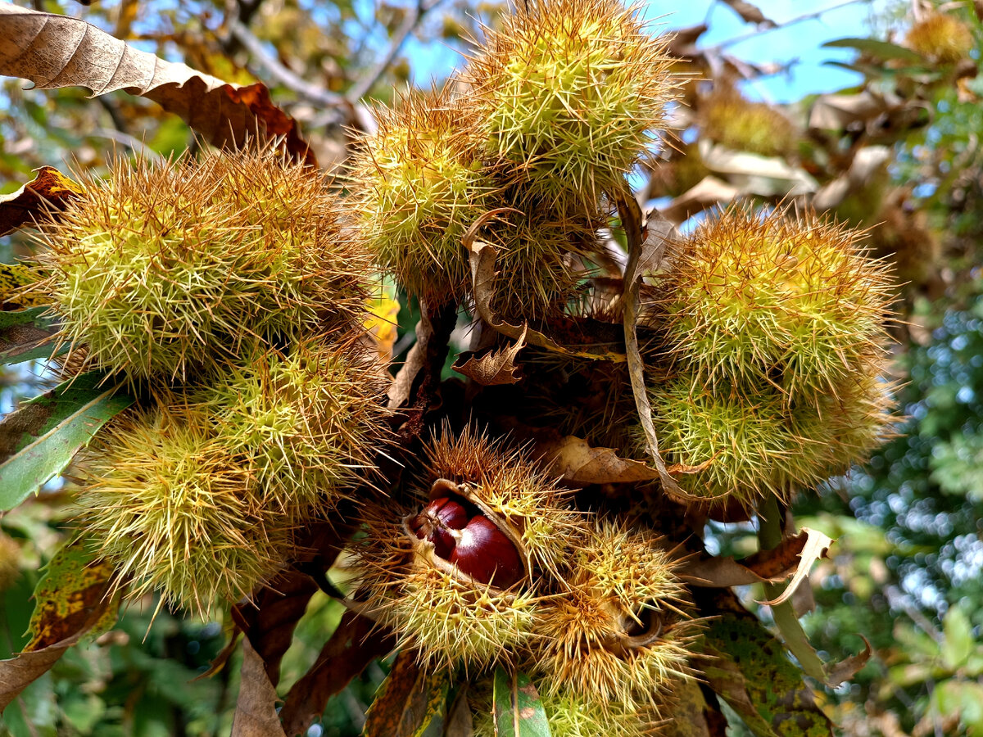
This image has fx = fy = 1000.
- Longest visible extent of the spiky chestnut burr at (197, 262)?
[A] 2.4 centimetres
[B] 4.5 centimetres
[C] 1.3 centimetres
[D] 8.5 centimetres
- D
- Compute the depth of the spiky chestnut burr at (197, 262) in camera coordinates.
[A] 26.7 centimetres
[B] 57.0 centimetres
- A
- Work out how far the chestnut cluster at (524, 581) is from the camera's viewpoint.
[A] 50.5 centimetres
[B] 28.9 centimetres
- B
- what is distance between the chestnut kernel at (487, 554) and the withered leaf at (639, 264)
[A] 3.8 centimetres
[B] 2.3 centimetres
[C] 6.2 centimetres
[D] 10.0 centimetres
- D
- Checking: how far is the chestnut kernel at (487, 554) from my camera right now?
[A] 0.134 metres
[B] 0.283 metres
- B
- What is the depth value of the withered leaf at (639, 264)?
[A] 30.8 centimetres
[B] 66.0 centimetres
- A
